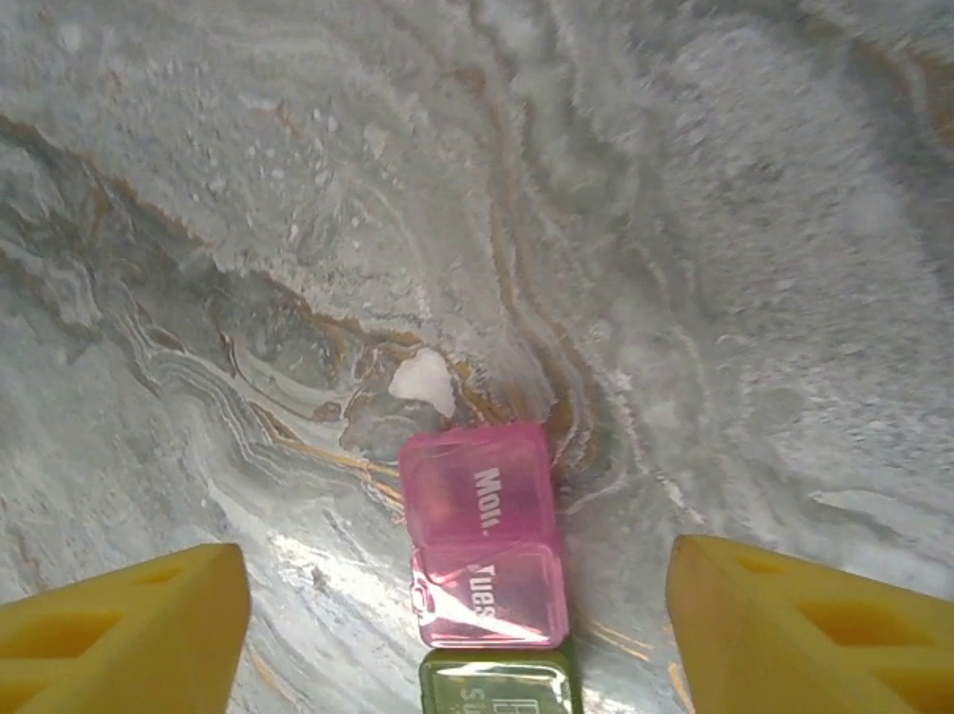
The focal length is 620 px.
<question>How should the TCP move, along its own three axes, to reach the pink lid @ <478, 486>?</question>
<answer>right: 0.2in, down: 1.2in and forward: 2.3in</answer>
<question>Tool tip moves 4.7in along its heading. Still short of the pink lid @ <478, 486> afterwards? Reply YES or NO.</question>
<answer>NO</answer>
